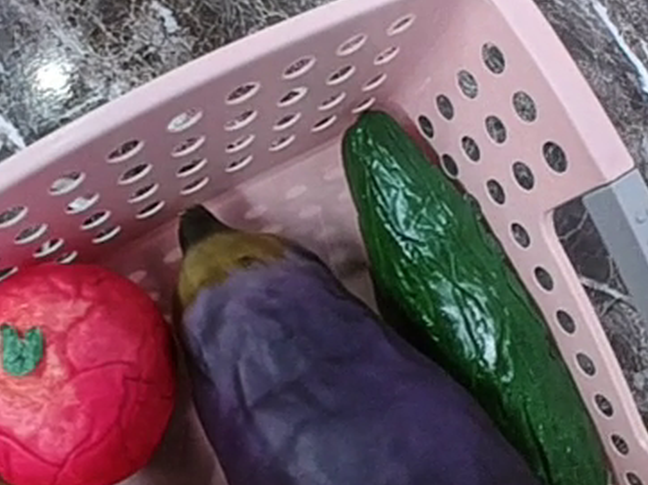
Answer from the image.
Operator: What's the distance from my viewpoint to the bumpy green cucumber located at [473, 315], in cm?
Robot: 17.2 centimeters.
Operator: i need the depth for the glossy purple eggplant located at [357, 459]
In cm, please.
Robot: 13.2 centimeters.
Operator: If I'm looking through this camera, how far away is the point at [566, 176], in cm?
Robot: 14.9 centimeters.
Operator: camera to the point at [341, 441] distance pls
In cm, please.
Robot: 13.4 centimeters.
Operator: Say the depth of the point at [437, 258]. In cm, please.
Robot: 17.4 centimeters.
